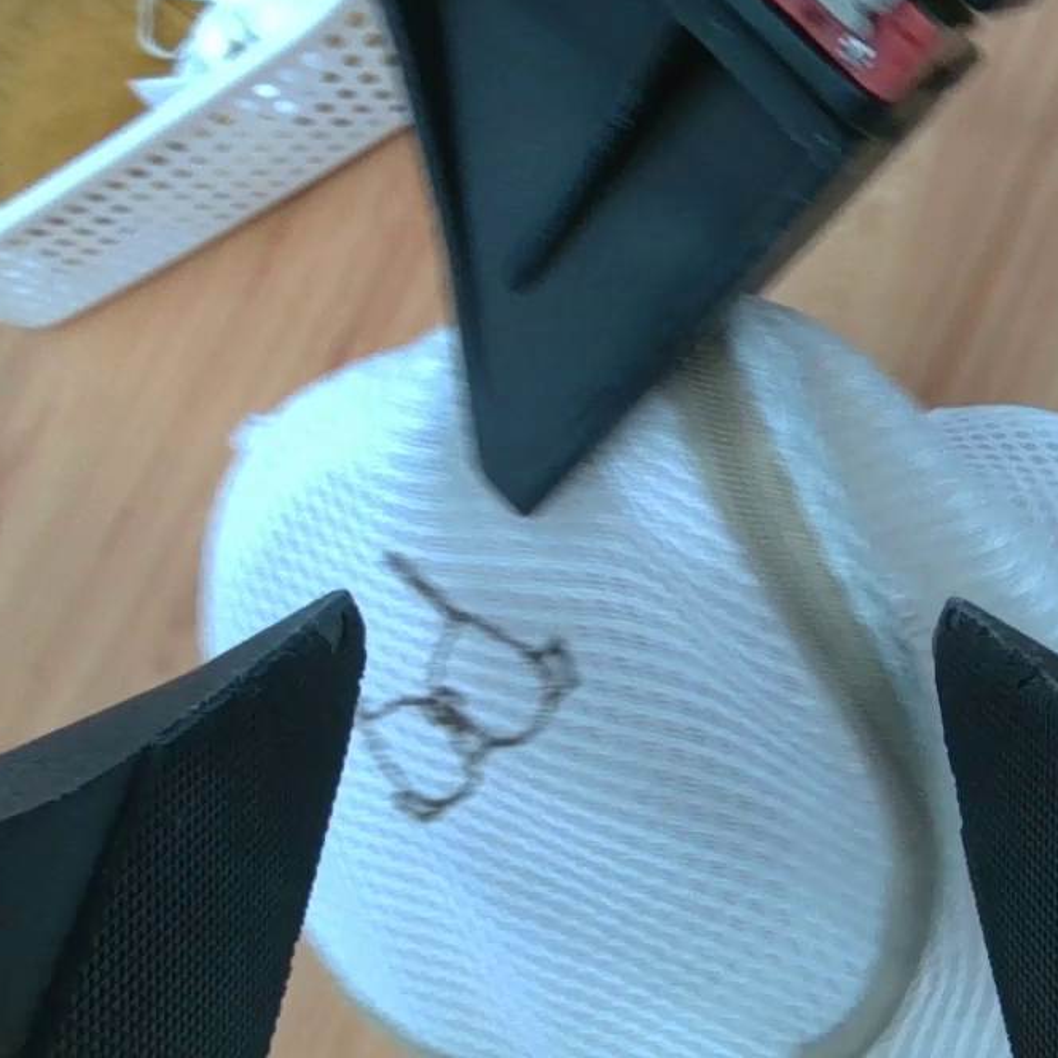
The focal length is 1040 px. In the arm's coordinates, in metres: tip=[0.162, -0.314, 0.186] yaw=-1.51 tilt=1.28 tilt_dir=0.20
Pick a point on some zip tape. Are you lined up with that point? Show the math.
Zip tape: at (815, 604)
Spot straight below the gripper: (682, 643)
Error right in the picture ≈ 0.022 m
Error up in the picture ≈ 0.004 m
Picture right, in the arm's axes = (cos(yaw), sin(yaw)) = (cos(-1.51), sin(-1.51)) = (0.061, -0.998)
Picture up, in the arm's axes = (-sin(yaw), cos(yaw)) = (0.998, 0.061)
Move = error right * picture right + error up * picture up = 0.022 * (0.061, -0.998) + 0.004 * (0.998, 0.061) = (0.005, -0.022) m
Target = tip + move = (0.162, -0.314) + (0.005, -0.022) = (0.167, -0.336) m
Distance to move = sqrt(0.005^2 + (-0.022)^2) = 0.023 m
Lined up (within 0.02 m)? 0.023 >= 0.02, so no
